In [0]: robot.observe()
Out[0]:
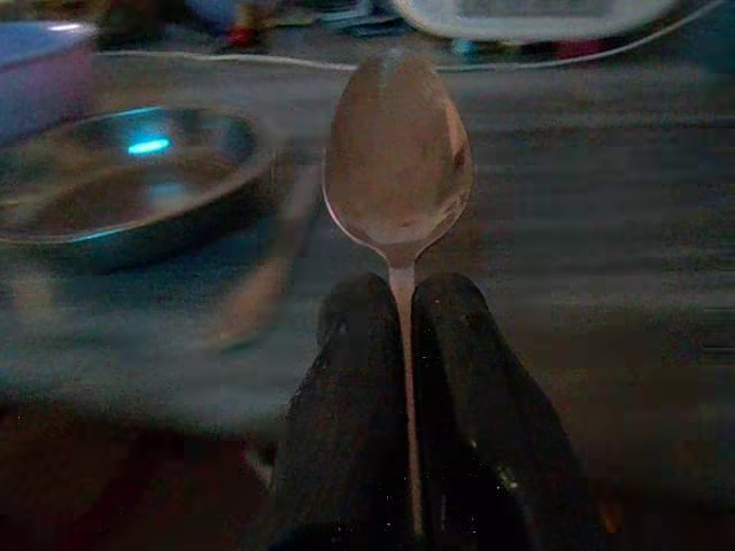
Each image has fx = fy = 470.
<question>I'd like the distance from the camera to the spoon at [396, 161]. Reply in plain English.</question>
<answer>That's 129mm.</answer>
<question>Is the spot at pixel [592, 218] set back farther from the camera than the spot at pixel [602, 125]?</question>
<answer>nope</answer>
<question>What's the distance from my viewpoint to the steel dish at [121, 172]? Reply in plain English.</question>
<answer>Approximately 266mm.</answer>
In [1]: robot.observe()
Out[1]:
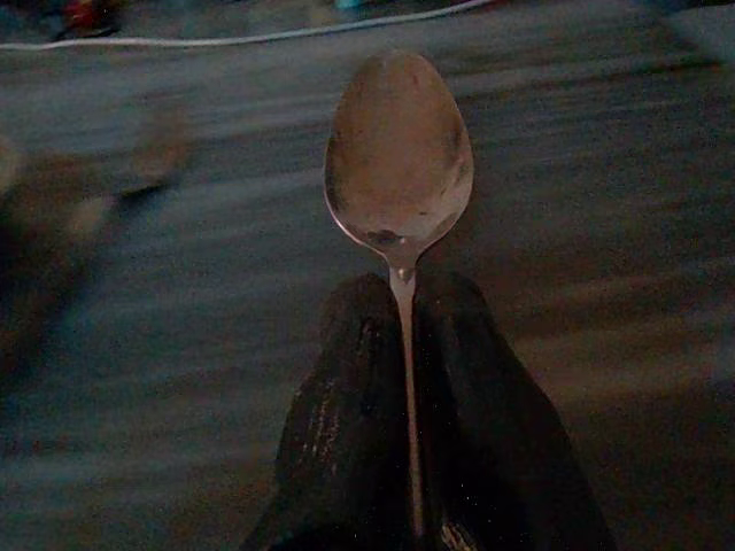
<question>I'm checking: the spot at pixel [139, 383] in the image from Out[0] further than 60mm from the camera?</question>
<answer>yep</answer>
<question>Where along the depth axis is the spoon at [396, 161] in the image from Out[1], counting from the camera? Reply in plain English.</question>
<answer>Looks like 123mm.</answer>
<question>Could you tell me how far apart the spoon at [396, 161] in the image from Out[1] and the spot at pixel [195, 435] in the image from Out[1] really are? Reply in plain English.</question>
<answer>85mm or so.</answer>
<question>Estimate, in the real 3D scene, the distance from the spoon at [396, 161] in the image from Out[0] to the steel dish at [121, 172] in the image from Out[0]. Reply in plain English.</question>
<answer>About 204mm apart.</answer>
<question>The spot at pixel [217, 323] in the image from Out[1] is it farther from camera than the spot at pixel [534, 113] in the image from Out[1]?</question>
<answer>nope</answer>
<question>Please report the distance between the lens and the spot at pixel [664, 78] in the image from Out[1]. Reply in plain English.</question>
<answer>Looks like 209mm.</answer>
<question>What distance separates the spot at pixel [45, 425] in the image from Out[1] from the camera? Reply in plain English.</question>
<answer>Roughly 120mm.</answer>
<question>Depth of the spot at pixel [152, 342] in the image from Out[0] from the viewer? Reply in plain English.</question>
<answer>Roughly 173mm.</answer>
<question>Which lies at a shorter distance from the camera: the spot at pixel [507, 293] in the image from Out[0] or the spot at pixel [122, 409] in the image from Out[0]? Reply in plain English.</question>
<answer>The spot at pixel [122, 409] in the image from Out[0].</answer>
